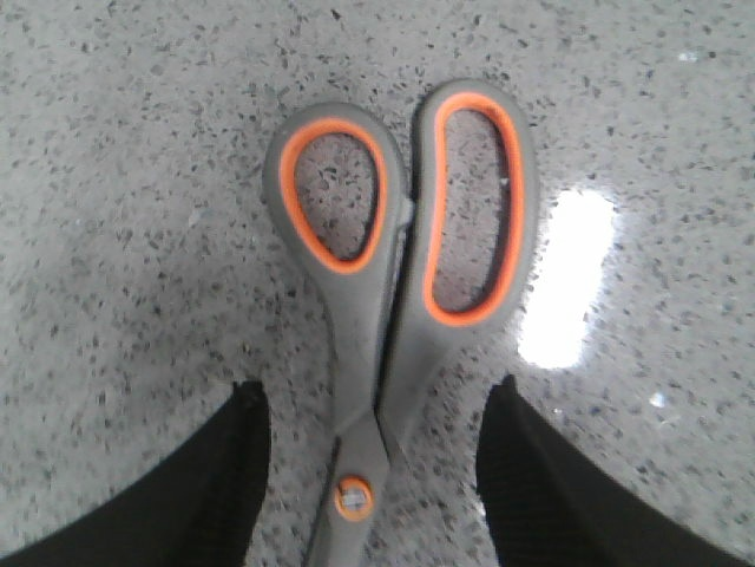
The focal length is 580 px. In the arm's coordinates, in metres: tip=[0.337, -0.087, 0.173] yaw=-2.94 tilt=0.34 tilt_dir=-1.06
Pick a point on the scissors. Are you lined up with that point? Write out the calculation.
Scissors: at (392, 345)
Where the gripper would land: (390, 371)
Offset right in the image ~ -0.001 m
Offset up in the image ~ 0.007 m
Image right, in the arm's axes = (cos(yaw), sin(yaw)) = (cos(-2.94), sin(-2.94)) = (-0.980, -0.200)
Image up, in the arm's axes = (-sin(yaw), cos(yaw)) = (0.200, -0.980)
Move = offset right * image right + offset up * image up = -0.001 * (-0.980, -0.200) + 0.007 * (0.200, -0.980) = (0.002, -0.007) m
Target = tip + move = (0.337, -0.087) + (0.002, -0.007) = (0.339, -0.094) m
Distance to move = sqrt(0.002**2 + (-0.007)**2) = 0.007 m
Lined up (within 0.02 m)? 0.007 < 0.02, so yes
